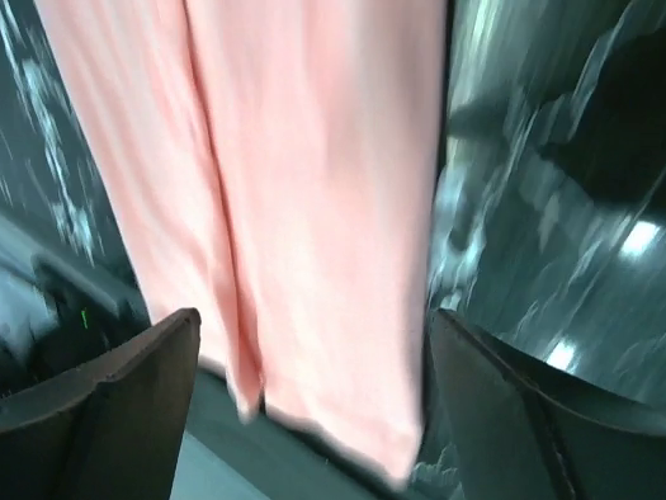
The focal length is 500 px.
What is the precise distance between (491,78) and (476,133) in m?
0.019

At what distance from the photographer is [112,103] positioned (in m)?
0.278

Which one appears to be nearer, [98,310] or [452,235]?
[452,235]

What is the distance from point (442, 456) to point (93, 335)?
32.2cm

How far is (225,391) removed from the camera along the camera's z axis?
0.376m

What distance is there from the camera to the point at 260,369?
0.320m

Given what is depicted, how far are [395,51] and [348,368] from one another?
16.5 centimetres

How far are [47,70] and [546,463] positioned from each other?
0.340m

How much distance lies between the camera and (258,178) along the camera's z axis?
0.234m

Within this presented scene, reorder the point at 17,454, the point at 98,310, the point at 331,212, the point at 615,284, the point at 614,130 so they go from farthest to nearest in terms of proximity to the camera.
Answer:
the point at 98,310
the point at 331,212
the point at 615,284
the point at 614,130
the point at 17,454

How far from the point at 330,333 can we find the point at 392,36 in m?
0.151

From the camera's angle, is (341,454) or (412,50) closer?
(412,50)

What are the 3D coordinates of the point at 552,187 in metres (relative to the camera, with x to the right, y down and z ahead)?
(0.070, -0.020, 0.159)

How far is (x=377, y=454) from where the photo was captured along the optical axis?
0.293m

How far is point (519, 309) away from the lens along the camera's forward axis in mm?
189

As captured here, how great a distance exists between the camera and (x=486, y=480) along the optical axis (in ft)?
0.344

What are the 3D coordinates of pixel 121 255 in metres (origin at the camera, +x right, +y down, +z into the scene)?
(-0.160, 0.004, 0.370)

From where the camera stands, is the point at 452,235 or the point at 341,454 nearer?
the point at 452,235

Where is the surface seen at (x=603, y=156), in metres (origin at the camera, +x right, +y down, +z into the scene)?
(0.079, -0.027, 0.146)

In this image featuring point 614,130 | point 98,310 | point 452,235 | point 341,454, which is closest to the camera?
point 614,130

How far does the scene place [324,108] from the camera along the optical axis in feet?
0.629

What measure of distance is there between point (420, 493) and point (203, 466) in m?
0.283

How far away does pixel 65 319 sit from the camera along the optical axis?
441 mm
